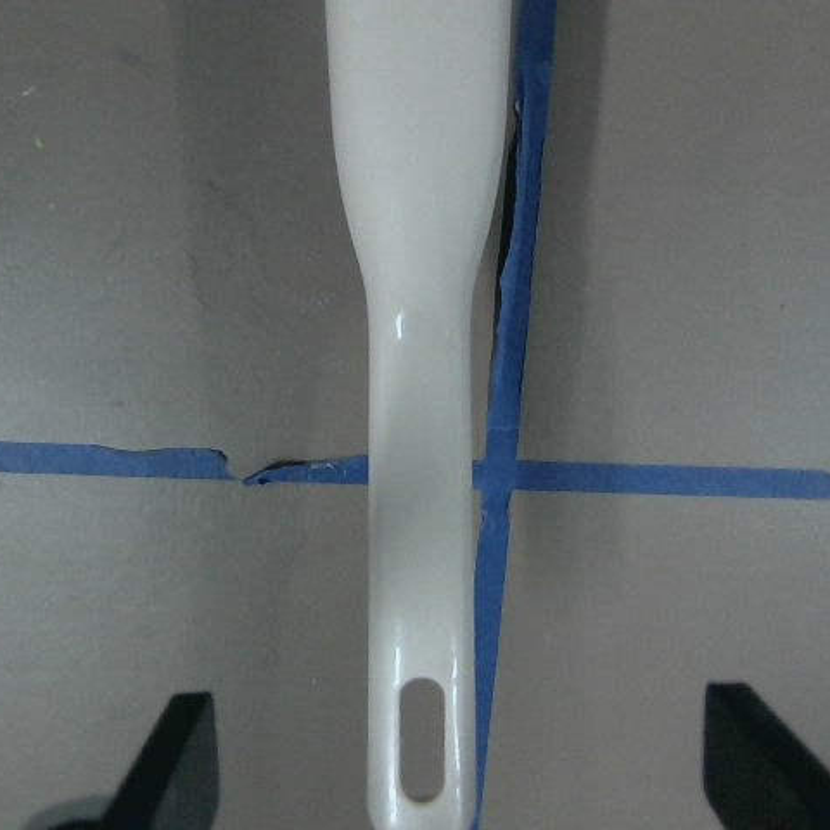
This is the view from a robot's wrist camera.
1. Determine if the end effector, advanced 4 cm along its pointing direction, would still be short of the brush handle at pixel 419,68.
Nope
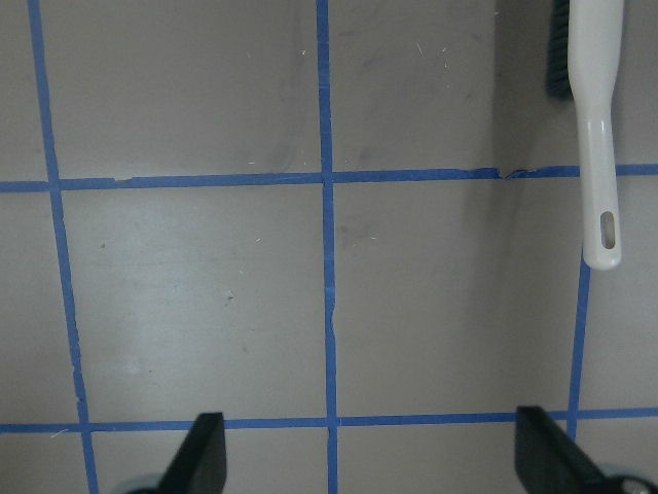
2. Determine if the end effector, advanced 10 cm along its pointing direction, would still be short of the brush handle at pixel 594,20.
Yep
